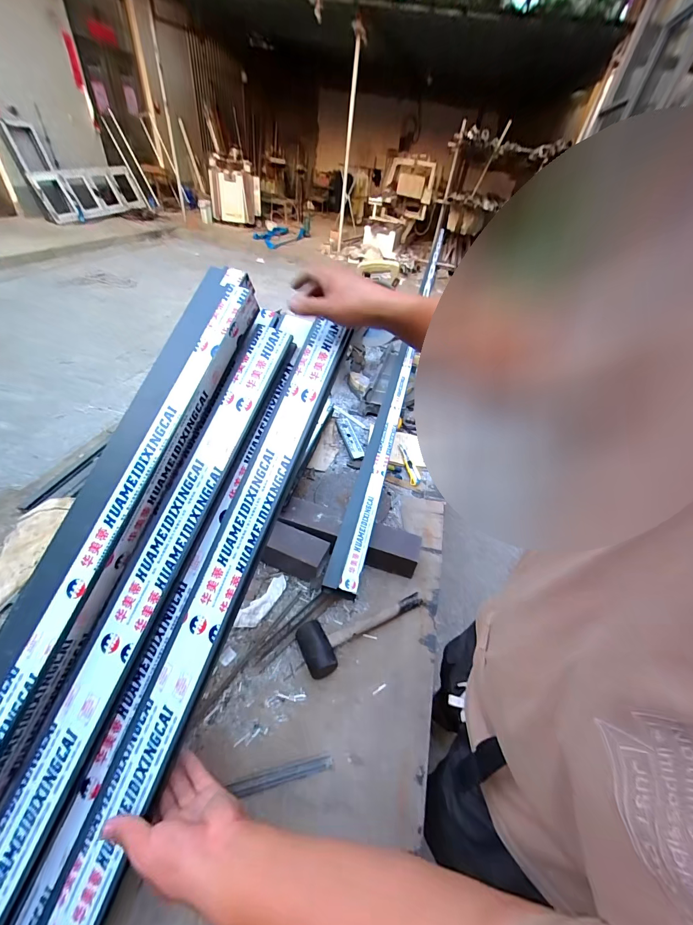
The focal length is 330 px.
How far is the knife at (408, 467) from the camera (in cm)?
118.2
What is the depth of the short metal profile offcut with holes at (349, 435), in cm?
125.7
